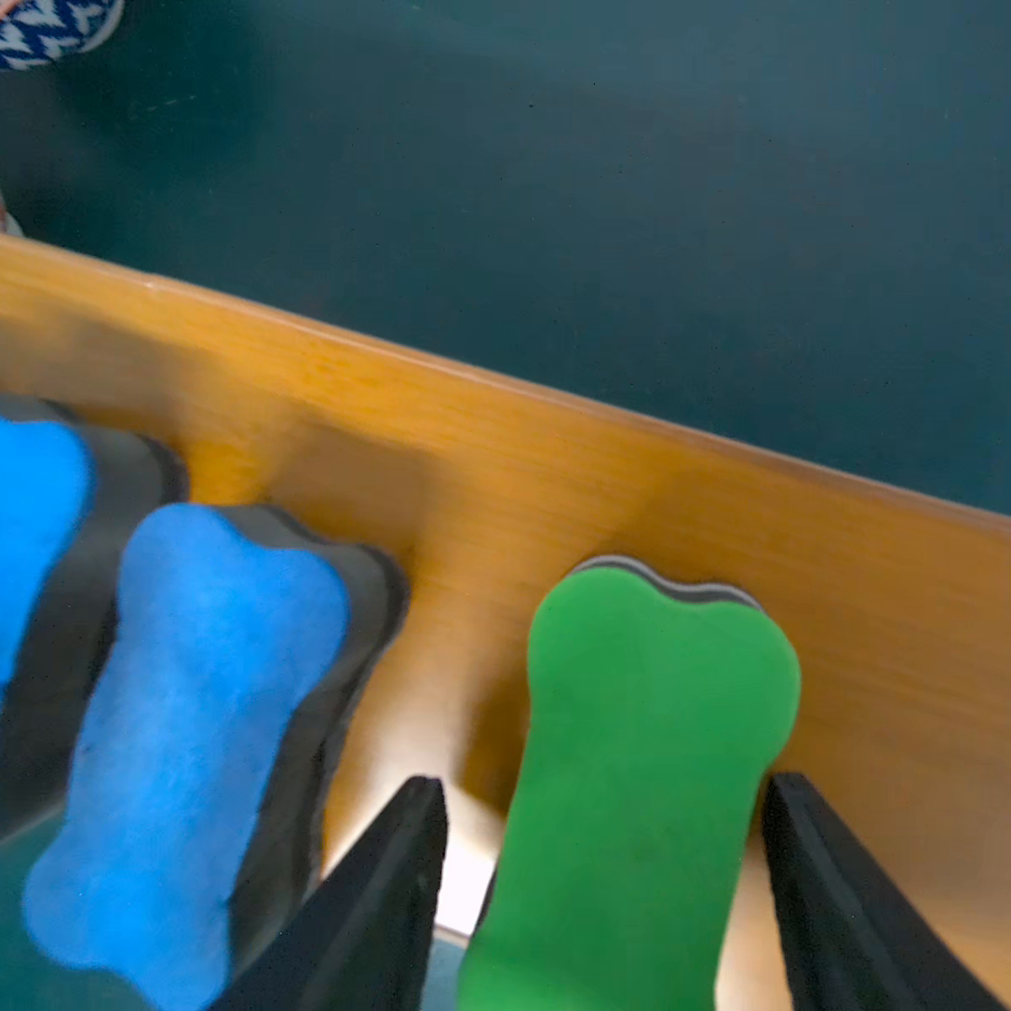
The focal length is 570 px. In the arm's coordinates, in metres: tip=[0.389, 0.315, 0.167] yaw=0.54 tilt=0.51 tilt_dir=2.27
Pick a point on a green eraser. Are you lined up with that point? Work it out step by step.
Green eraser: pixel (638, 701)
Where the gripper would land: (613, 824)
Error right in the picture ≈ 0.004 m
Error up in the picture ≈ 0.023 m
Picture right, in the arm's axes = (cos(yaw), sin(yaw)) = (cos(0.54), sin(0.54)) = (0.858, 0.514)
Picture up, in the arm's axes = (-sin(yaw), cos(yaw)) = (-0.514, 0.858)
Move = error right * picture right + error up * picture up = 0.004 * (0.858, 0.514) + 0.023 * (-0.514, 0.858) = (-0.008, 0.022) m
New position = tip + move = (0.389, 0.315) + (-0.008, 0.022) = (0.381, 0.337) m
Length of the move = sqrt((-0.008)^2 + 0.022^2) = 0.023 m
Lined up (within 0.02 m)? 0.023 >= 0.02, so no
